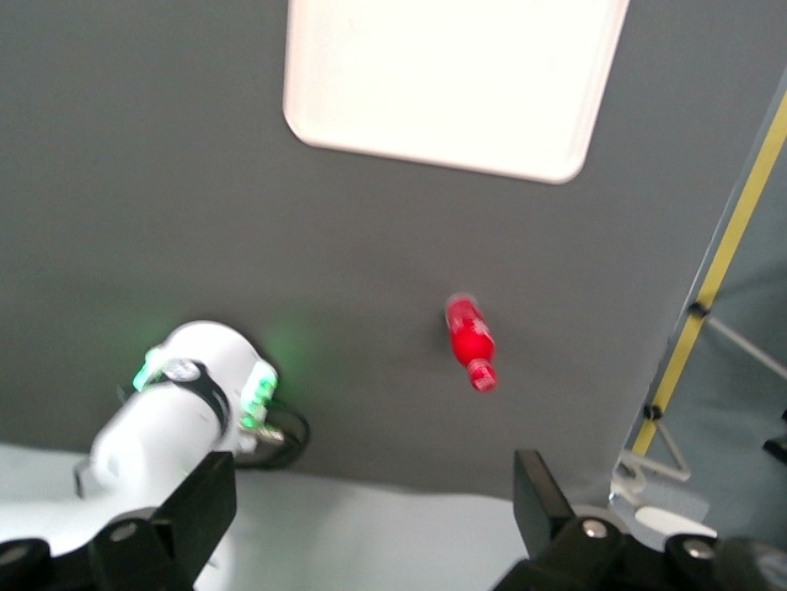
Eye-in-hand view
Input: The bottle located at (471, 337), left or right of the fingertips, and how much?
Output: 4 in to the right, more or less.
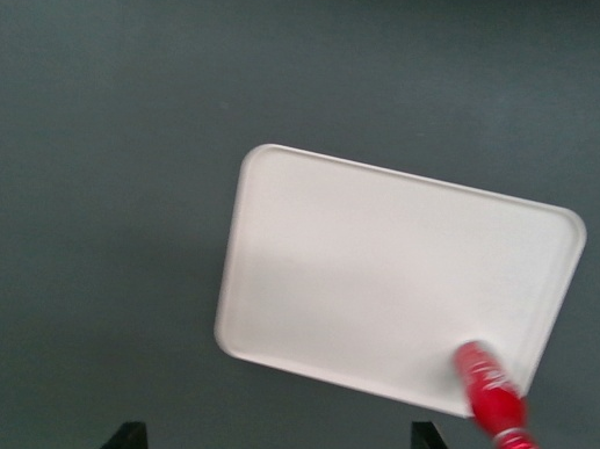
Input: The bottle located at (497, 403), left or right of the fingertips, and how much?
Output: 7 in to the right, more or less.
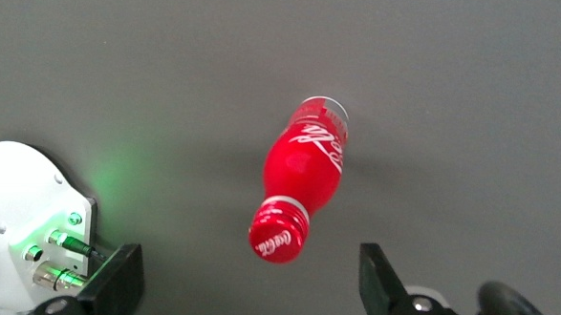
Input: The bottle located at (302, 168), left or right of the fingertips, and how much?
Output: 1 in to the right, more or less.
